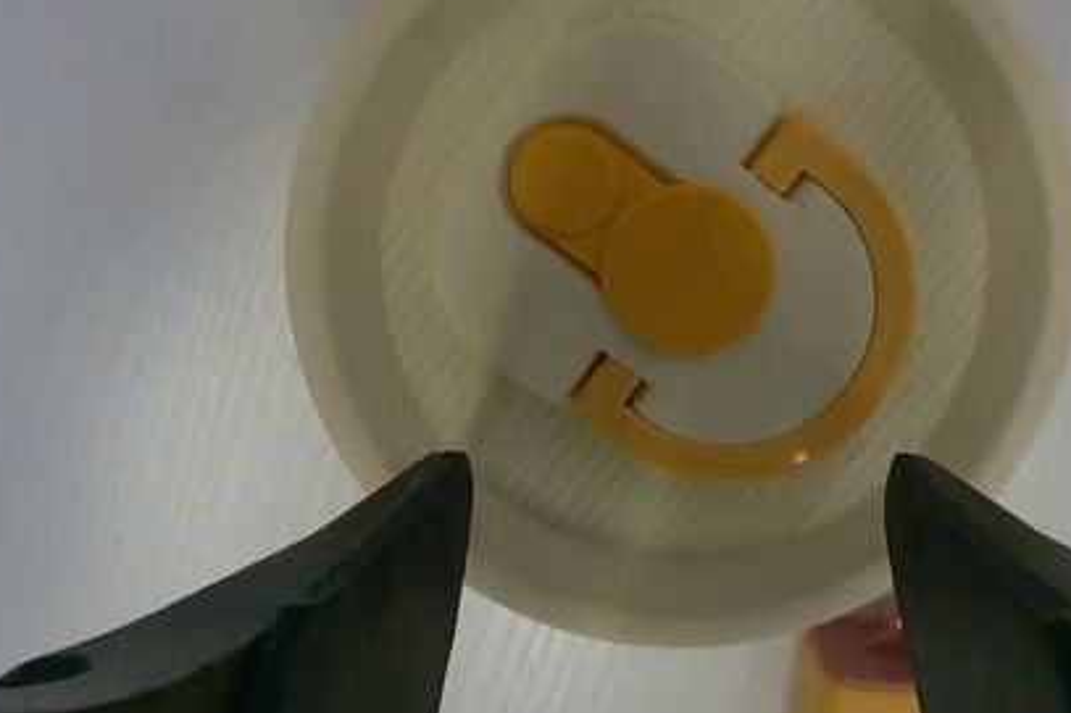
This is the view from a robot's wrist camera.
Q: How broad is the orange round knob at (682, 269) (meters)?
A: 0.024 m.
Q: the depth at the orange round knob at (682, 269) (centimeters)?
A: 14.6 cm.
